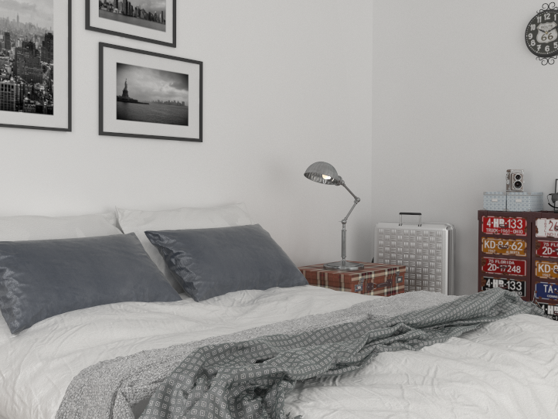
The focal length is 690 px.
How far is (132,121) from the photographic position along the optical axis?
3790 mm

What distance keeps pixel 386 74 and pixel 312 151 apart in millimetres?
1023

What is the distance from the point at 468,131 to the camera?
5020 millimetres

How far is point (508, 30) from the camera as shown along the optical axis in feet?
15.7

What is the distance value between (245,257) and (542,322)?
148 centimetres

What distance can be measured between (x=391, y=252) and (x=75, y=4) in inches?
111

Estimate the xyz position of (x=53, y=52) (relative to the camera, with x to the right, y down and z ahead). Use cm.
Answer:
(-111, -77, 342)

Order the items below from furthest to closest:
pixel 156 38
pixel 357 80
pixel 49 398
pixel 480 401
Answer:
pixel 357 80 → pixel 156 38 → pixel 49 398 → pixel 480 401

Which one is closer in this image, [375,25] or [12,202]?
[12,202]

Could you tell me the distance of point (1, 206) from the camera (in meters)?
3.26

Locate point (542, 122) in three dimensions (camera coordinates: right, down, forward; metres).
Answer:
(1.83, -0.60, 4.65)

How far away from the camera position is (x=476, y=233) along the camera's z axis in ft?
16.4

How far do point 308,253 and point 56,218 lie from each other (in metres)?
2.19

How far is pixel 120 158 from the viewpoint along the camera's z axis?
3747mm

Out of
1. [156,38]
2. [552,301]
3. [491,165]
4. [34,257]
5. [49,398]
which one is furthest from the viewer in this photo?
[491,165]

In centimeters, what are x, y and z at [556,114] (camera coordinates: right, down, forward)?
(190, -65, 459)

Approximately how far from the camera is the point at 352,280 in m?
4.19

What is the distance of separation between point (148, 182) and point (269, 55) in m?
1.33

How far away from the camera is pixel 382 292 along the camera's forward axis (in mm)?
4460

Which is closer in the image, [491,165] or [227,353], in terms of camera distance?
[227,353]

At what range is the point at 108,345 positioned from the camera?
2.43 meters

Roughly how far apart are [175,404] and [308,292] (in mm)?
1557

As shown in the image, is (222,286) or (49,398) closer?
(49,398)
